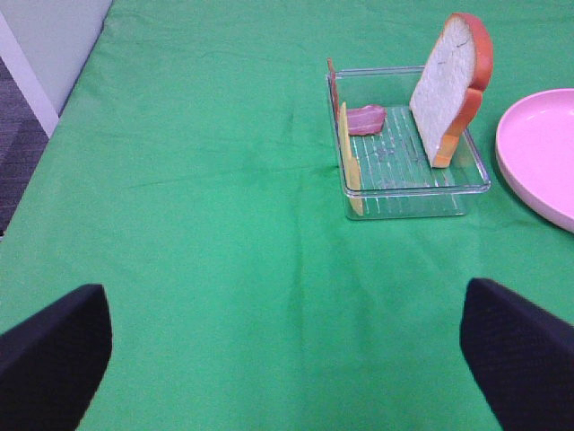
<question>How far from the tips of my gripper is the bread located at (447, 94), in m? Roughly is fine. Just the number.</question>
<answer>0.39</answer>
